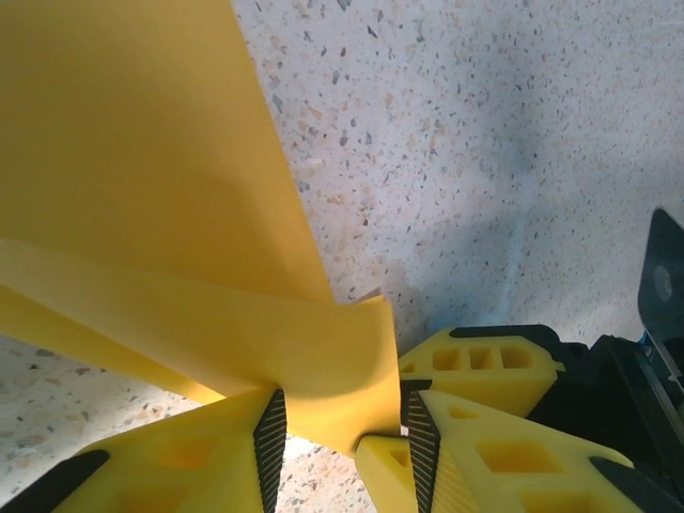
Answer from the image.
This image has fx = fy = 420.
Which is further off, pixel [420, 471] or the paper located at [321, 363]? The paper located at [321, 363]
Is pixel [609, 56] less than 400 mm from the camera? Yep
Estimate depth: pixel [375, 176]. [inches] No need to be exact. About 5 in
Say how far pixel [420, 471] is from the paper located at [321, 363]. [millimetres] About 36 mm
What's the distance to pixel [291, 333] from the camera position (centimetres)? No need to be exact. About 10 cm
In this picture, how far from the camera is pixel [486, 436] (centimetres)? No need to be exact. About 7 cm
